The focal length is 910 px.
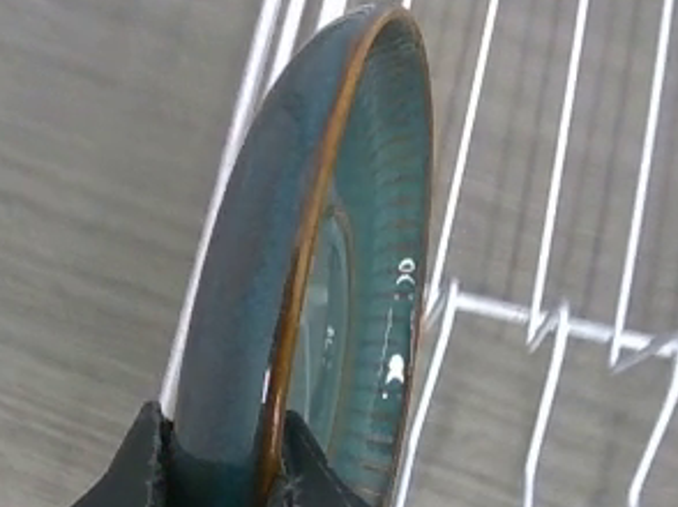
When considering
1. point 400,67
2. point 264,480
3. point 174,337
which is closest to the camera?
point 264,480

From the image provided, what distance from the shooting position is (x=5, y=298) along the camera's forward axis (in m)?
0.298

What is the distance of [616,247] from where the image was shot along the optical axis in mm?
328

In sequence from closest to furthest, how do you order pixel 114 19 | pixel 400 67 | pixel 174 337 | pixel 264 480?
1. pixel 264 480
2. pixel 400 67
3. pixel 174 337
4. pixel 114 19

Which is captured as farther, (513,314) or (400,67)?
(513,314)

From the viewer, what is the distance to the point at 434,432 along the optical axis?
30.5cm

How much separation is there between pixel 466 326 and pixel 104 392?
125 mm

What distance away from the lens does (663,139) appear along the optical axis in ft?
1.121

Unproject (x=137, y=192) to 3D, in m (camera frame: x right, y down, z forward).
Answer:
(-0.071, -0.021, 0.314)

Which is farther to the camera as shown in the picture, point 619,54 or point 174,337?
point 619,54

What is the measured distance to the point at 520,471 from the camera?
304mm

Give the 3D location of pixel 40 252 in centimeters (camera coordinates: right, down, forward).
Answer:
(-10.3, 0.0, 30.4)

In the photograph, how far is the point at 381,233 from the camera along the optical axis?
20.8 cm

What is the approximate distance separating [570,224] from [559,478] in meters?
0.088

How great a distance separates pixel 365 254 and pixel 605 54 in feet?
0.608

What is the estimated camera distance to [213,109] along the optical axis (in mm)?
325

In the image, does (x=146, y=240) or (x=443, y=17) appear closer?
(x=146, y=240)

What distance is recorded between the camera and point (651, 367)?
1.046 feet

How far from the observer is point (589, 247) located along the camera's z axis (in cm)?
32.7

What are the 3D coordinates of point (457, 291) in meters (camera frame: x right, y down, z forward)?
(0.040, 0.014, 0.318)

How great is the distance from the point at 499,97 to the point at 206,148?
4.23 inches

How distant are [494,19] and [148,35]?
0.127m

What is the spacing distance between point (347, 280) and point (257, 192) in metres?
0.085
